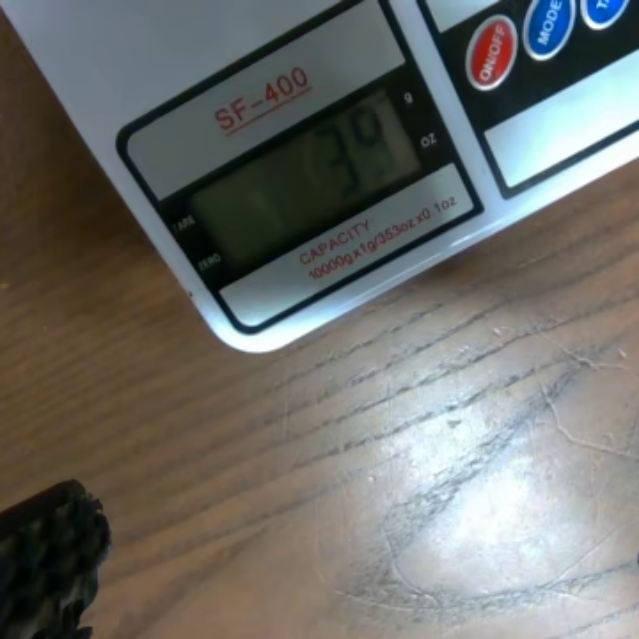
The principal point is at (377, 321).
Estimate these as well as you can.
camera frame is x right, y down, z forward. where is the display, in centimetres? (-2.3, -2.9, 13.6)
